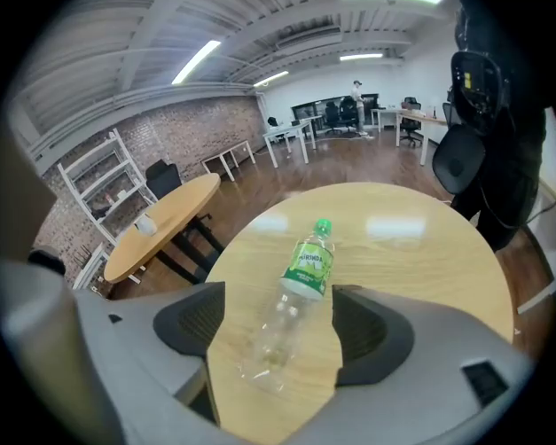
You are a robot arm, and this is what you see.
The spot at pixel (231,181) or the spot at pixel (223,337): which one is nearer the camera?
=> the spot at pixel (223,337)
In this photo, does the spot at pixel (274,308) lie less than 40 cm from the point the shot was taken from? True or false?
=> true
how much further back is the spot at pixel (182,142) compared to the spot at pixel (187,275)
=> approximately 139 cm
The spot at pixel (226,145) closer than 900 cm to the lens? True or false?
=> true
If you stretched a string from the spot at pixel (223,337) straight to the spot at pixel (226,145), how long would it be?
=> approximately 444 cm
Is distance camera to the spot at pixel (354,117) smaller than 200 cm? True or false?
=> false
Compute the norm of the vector from the spot at pixel (231,181) to the spot at pixel (274,308).
=> approximately 324 cm
